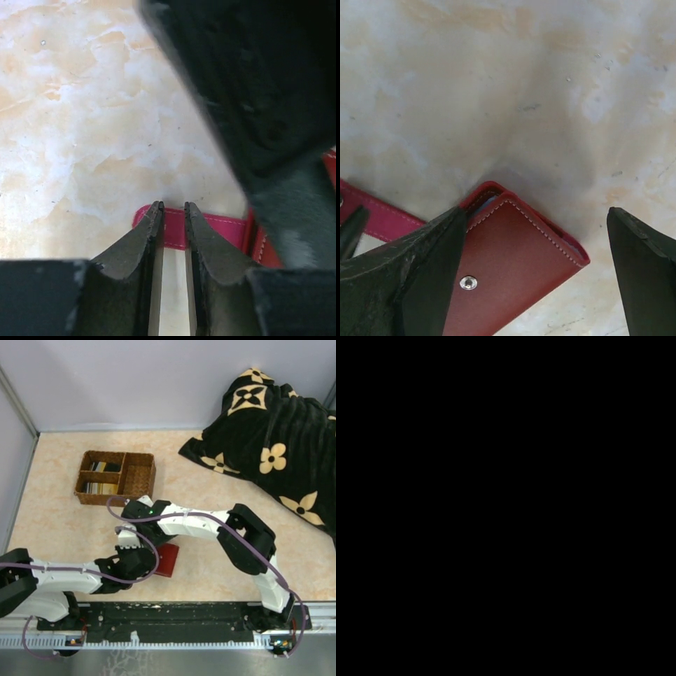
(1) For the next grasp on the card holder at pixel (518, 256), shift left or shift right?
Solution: left
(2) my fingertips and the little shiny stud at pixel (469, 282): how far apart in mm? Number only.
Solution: 55
